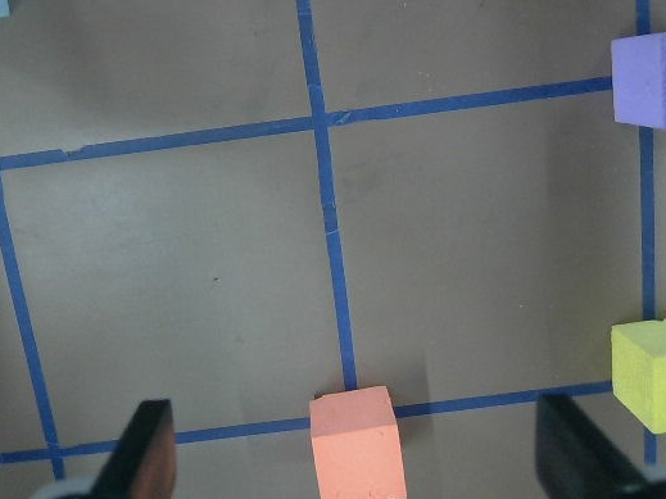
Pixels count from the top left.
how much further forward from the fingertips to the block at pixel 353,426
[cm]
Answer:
24.9
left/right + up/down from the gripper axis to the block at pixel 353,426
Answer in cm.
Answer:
right: 2.0 and down: 13.5
